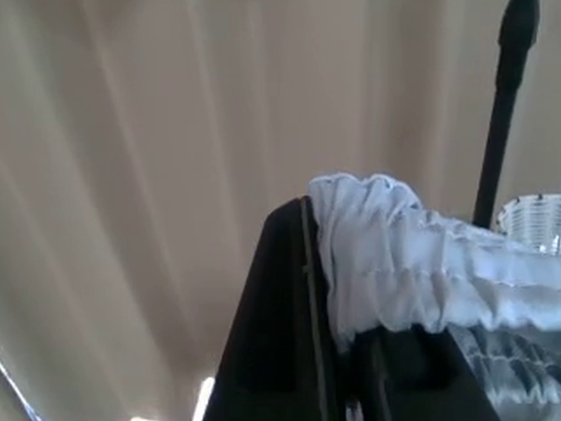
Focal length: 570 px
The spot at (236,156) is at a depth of 786 mm.
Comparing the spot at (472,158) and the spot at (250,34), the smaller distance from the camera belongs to the spot at (250,34).
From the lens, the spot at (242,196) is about 821 mm away.
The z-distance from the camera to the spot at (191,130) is 733 mm.
